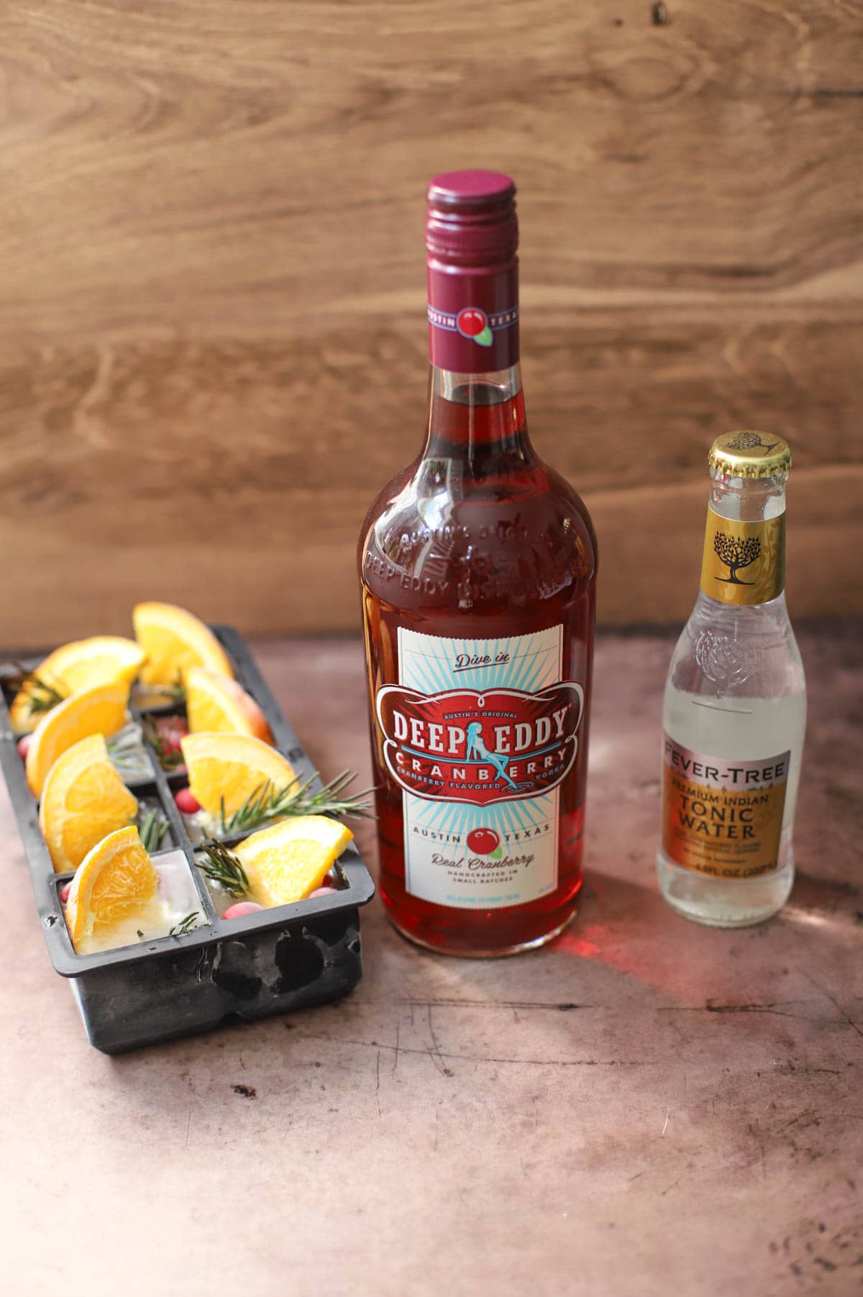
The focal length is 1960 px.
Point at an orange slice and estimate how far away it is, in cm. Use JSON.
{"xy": [79, 672], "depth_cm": 91.0}
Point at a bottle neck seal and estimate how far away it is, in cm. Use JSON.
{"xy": [472, 272], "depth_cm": 68.2}
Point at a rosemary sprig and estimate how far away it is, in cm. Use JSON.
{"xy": [297, 802], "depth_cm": 81.0}
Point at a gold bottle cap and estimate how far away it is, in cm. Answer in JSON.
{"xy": [749, 454], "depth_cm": 72.5}
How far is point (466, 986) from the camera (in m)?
0.80
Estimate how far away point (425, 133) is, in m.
0.91
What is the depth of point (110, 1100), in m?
0.75
